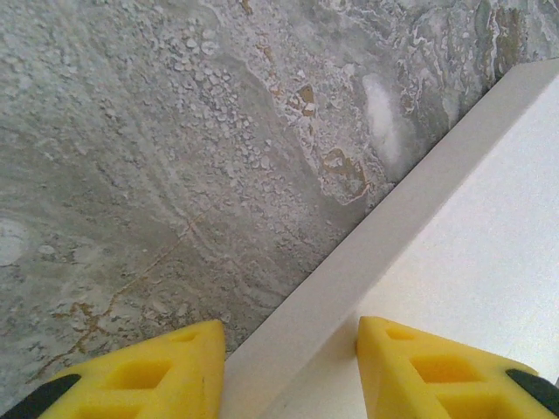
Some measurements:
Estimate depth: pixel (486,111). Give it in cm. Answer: 13.3cm
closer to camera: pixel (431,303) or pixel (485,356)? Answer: pixel (485,356)
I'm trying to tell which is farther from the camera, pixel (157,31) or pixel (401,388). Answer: pixel (157,31)
